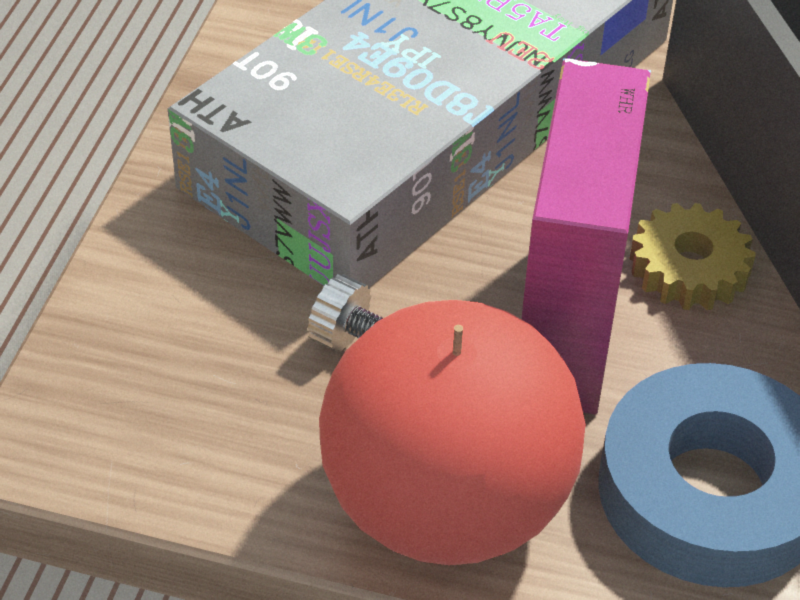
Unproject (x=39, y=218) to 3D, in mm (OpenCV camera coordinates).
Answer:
(-373, -84, 1776)

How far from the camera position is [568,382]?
19.10 inches

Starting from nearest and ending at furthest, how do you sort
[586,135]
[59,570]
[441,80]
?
[586,135]
[441,80]
[59,570]

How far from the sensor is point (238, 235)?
59.9 centimetres

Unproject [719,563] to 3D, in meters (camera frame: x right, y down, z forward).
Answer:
(0.093, 0.076, 0.497)

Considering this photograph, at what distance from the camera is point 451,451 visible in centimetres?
46.0

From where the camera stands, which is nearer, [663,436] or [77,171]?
[663,436]

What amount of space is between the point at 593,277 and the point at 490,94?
0.114 m

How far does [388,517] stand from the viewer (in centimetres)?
47.2

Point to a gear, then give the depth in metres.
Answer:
(686, 273), 0.577 metres

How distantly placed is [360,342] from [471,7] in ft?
0.600

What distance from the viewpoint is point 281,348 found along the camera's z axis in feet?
1.852

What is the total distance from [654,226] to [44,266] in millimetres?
1224

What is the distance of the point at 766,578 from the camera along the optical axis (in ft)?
1.660

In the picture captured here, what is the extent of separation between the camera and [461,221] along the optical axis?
0.605m

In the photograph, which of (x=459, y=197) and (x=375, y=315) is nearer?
(x=375, y=315)

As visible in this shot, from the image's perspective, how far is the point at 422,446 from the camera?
0.461 metres
